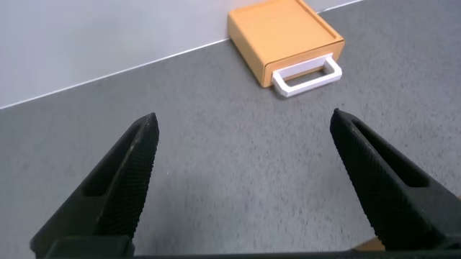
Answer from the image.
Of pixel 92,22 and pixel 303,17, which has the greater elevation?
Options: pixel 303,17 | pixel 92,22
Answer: pixel 92,22
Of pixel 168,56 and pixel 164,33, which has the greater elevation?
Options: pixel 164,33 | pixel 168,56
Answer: pixel 164,33
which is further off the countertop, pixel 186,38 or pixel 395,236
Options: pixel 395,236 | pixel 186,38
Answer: pixel 395,236
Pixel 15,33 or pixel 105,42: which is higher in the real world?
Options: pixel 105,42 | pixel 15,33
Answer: pixel 15,33
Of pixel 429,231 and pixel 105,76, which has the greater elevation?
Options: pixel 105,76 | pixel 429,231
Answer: pixel 429,231
